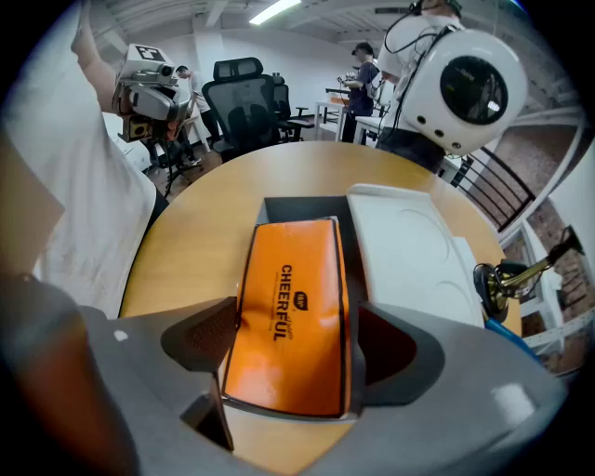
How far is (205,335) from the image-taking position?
0.069m

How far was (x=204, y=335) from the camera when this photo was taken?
67 mm
